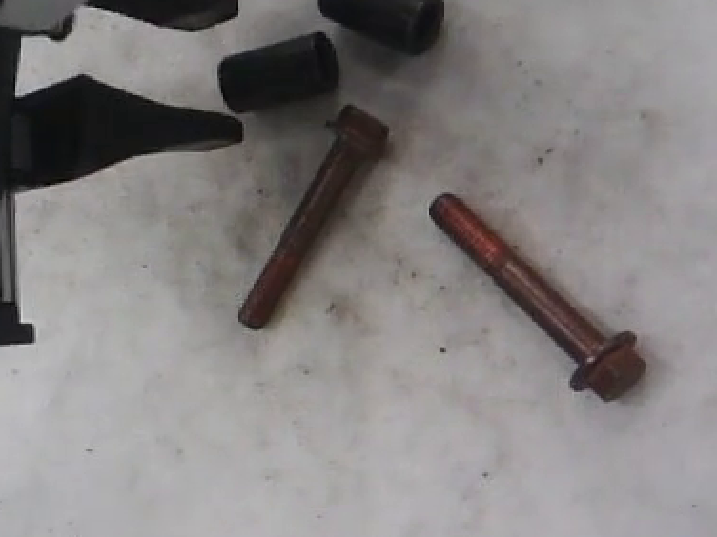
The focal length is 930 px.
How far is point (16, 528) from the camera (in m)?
0.339
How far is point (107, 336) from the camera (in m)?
0.324
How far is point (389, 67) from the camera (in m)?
0.280
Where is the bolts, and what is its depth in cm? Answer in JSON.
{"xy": [313, 216], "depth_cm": 27.9}
